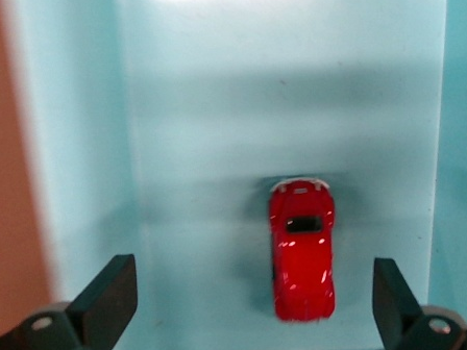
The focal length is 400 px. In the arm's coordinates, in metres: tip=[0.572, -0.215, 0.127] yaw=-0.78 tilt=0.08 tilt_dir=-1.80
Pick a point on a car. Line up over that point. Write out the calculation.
Car: at (301, 208)
Spot straight below the gripper: (260, 169)
Offset right in the image: about 0.027 m
Offset up in the image: about -0.019 m
Image right, in the arm's axes = (cos(yaw), sin(yaw)) = (cos(-0.78), sin(-0.78)) = (0.711, -0.703)
Image up, in the arm's axes = (-sin(yaw), cos(yaw)) = (0.703, 0.711)
Move = offset right * image right + offset up * image up = 0.027 * (0.711, -0.703) + (-0.019) * (0.703, 0.711) = (0.006, -0.032) m
Goal = tip + move = (0.572, -0.215) + (0.006, -0.032) = (0.578, -0.247) m
Distance to move = sqrt(0.006^2 + (-0.032)^2) = 0.033 m
Lined up to begin with (within 0.02 m)? 0.033 >= 0.02, so no
